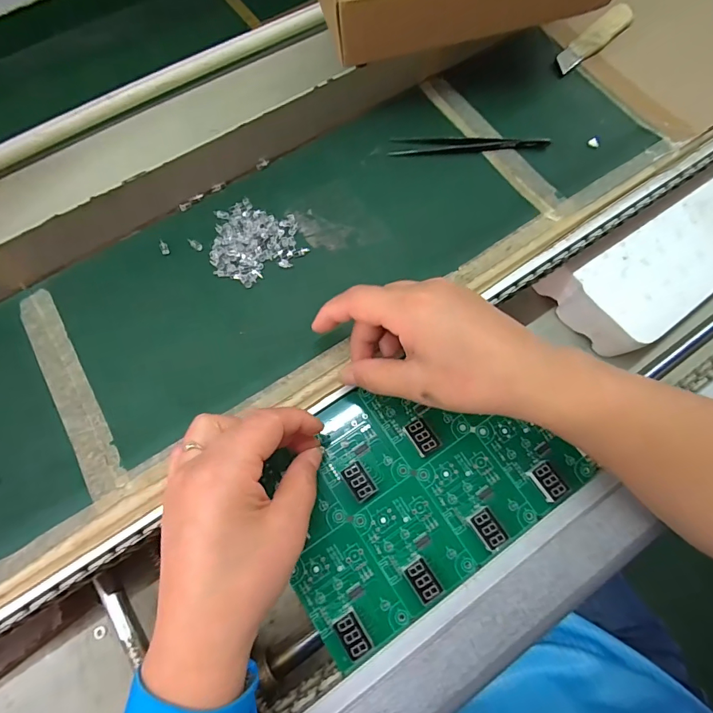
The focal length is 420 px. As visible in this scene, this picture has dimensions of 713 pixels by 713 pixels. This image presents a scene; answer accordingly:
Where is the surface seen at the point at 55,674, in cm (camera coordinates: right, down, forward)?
(-24.2, 25.5, 33.8)

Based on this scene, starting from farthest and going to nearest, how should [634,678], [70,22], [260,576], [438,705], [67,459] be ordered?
[70,22] → [634,678] → [67,459] → [438,705] → [260,576]

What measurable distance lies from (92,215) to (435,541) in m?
0.328

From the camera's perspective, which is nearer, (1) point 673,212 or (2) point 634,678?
(2) point 634,678

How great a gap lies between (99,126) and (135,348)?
0.377 meters

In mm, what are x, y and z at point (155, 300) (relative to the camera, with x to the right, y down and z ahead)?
(-147, -41, 309)

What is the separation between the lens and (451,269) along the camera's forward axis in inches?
12.59

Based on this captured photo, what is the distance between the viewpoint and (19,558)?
255mm

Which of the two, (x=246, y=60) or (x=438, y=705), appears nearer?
(x=438, y=705)

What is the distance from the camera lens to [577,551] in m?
0.259

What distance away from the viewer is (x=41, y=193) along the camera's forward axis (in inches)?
19.74

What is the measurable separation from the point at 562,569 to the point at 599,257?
284mm

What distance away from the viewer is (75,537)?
259 mm

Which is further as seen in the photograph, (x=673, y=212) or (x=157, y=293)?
(x=673, y=212)

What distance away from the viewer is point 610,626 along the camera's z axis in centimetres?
38.4

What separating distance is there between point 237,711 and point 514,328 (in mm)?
232

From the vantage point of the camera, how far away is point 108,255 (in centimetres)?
32.7

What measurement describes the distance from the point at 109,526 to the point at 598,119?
502mm

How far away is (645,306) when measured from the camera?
38.1cm

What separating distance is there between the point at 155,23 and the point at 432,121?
1.669 m

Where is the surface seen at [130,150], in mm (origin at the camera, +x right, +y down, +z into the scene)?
(-290, -265, 540)

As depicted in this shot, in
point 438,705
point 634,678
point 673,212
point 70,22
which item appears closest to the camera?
point 438,705

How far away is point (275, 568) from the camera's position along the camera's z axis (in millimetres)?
204
